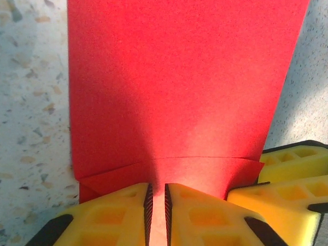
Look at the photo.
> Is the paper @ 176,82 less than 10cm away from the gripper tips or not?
Yep.
